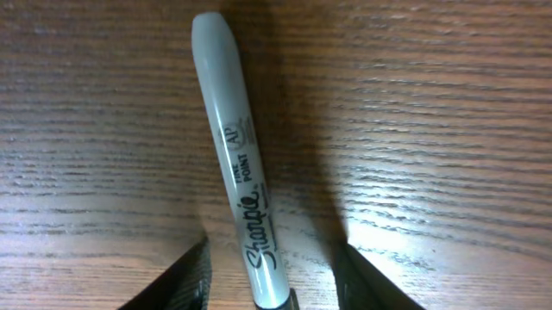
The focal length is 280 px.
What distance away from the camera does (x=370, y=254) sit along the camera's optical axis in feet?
0.316

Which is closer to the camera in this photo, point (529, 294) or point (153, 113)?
point (153, 113)

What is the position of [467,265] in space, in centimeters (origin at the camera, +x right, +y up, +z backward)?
(6.8, -3.9, -9.8)

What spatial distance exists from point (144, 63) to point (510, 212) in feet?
0.397

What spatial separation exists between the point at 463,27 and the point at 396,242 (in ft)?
0.221

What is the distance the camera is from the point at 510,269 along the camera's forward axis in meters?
0.099

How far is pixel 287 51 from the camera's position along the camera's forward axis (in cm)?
7.3

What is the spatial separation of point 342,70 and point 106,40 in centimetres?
6.3

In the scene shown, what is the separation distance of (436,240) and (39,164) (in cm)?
13.0

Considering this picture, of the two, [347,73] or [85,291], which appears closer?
[347,73]

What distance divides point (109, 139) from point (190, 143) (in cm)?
2.4

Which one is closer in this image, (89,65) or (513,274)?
(89,65)

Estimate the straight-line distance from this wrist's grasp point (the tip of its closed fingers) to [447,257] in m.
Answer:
0.061

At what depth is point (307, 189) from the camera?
88mm

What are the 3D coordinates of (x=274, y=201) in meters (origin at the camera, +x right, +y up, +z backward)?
(0.000, -0.015, -0.089)

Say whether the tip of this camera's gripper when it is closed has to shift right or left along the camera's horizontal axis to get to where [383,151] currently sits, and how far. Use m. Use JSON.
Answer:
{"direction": "right", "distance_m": 0.033}

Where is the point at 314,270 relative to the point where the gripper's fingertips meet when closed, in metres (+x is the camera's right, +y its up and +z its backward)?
(0.015, -0.007, -0.004)

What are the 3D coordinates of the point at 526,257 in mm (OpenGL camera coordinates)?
(88, -36, -97)

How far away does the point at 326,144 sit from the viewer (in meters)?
0.082

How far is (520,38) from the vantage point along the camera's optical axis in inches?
2.84

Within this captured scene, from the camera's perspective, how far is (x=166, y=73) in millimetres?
76

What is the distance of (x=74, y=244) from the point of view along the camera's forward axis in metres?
0.096

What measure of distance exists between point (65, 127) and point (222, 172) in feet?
0.159

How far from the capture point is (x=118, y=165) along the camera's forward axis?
85 mm
